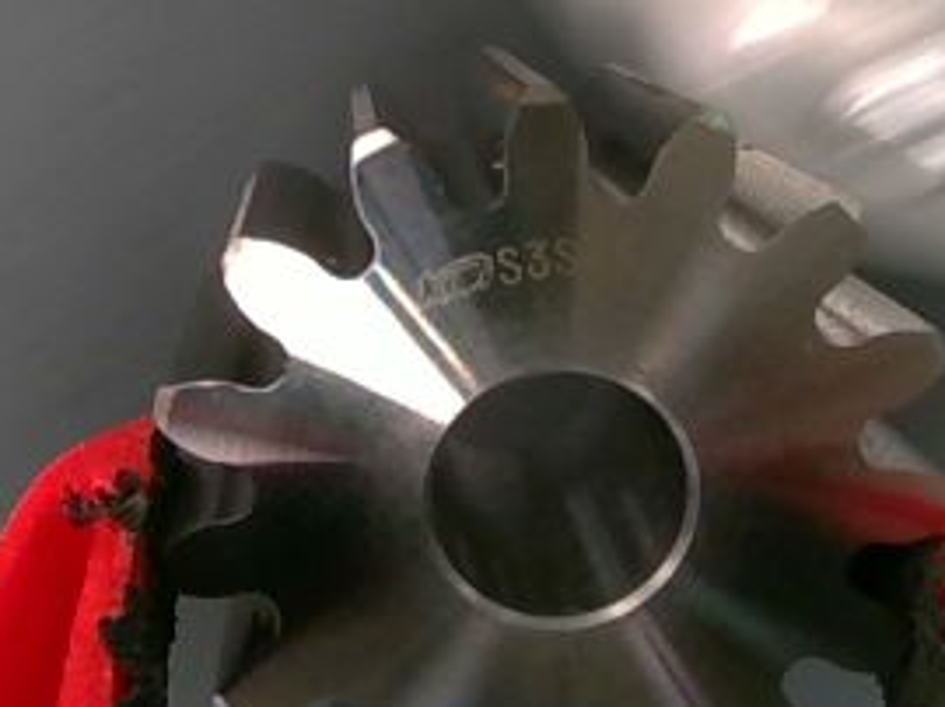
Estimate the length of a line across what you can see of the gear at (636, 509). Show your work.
Physical size ≈ 4.6 cm
Opposite edges: (209, 325), (890, 619)
Apparent size = √((890 − 209)² + (619 − 325)²) = 742 px
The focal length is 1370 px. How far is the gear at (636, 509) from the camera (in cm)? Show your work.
Depth = focal length × physical size / apparent size = 1370 × 4.6 / 742 = 8.5 cm
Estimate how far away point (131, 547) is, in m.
0.08
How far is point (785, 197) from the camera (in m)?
0.09
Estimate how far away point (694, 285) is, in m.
0.08
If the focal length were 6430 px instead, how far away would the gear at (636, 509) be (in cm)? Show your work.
Depth = focal length × physical size / apparent size = 6430 × 4.6 / 742 = 39.9 cm
